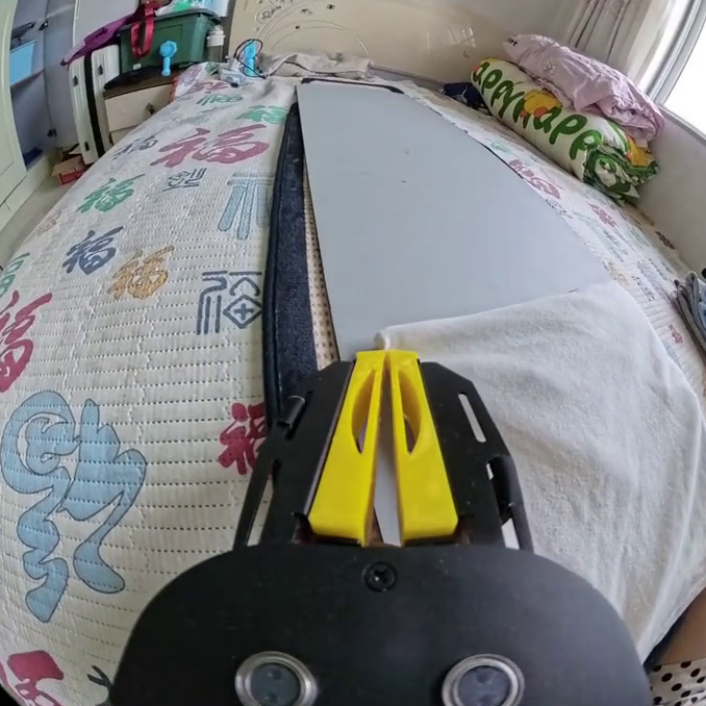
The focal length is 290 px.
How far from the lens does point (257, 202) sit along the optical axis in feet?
1.185

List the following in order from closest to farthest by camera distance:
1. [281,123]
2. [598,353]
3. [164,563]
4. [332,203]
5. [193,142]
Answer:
[164,563] < [598,353] < [332,203] < [193,142] < [281,123]

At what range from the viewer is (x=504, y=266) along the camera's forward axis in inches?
13.32

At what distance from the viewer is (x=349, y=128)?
1.825 ft

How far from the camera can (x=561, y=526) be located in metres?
0.151

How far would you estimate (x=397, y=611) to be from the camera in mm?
40

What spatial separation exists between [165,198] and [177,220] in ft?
0.262

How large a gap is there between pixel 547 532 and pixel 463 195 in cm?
49.6

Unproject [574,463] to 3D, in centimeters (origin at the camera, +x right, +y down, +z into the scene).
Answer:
(15.6, 8.1, 16.1)

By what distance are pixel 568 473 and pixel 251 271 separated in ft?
1.094

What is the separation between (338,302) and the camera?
0.867ft

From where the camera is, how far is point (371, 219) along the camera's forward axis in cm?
34.6

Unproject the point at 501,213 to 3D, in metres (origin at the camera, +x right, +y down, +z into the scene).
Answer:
(0.250, -0.240, 0.425)

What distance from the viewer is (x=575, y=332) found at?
0.195m

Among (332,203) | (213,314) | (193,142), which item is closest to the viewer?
(213,314)

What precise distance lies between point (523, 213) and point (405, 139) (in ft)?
1.112

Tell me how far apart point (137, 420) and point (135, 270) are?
0.580 ft

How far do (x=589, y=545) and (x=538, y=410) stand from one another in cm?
11.6

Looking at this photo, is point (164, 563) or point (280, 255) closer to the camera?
point (164, 563)

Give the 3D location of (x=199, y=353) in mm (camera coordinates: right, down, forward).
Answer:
(-133, 1, 235)

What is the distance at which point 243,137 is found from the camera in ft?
1.658

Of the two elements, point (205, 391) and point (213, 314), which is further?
point (213, 314)

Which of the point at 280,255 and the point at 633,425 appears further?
the point at 280,255
